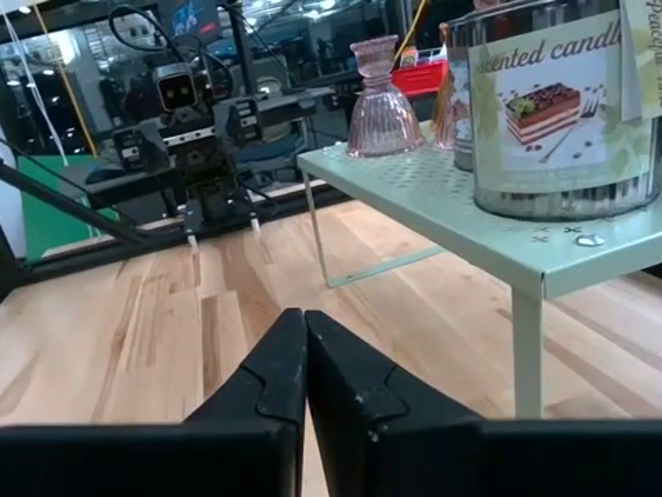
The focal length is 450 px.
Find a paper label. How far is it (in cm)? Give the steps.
Location: (555, 142)
Endpoints: (534, 32), (573, 189)
Size in the image = √((573 − 534)² + (189 − 32)²) = 162 px
Real size ≈ 6.4 cm
Depth = focal length × real size ÷ size in the image = 450 × 6.4 ÷ 162 = 17.8 cm
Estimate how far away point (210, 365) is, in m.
0.417
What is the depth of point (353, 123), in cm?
39.5
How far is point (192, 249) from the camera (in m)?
0.720
